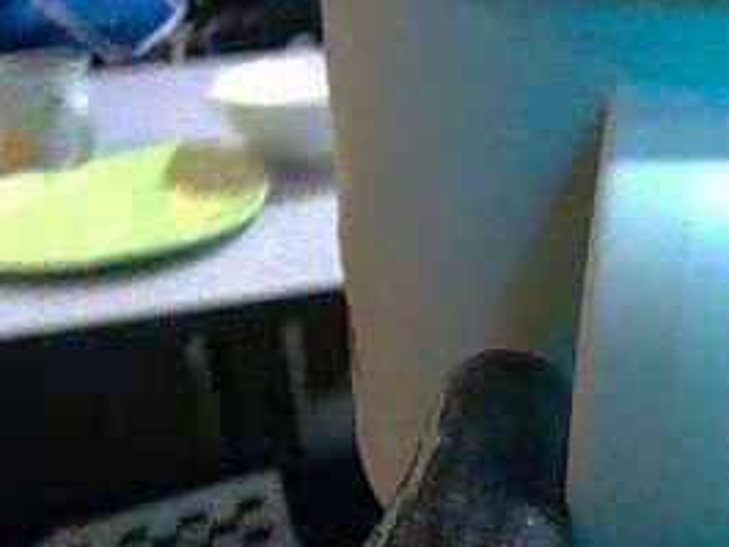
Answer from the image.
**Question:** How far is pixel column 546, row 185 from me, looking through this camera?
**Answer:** 9.6 cm or so.

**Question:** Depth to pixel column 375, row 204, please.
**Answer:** That's 11.8 cm.

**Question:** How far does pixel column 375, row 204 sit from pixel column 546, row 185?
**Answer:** They're about 2.6 cm apart.

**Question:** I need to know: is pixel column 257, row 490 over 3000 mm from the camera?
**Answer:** No

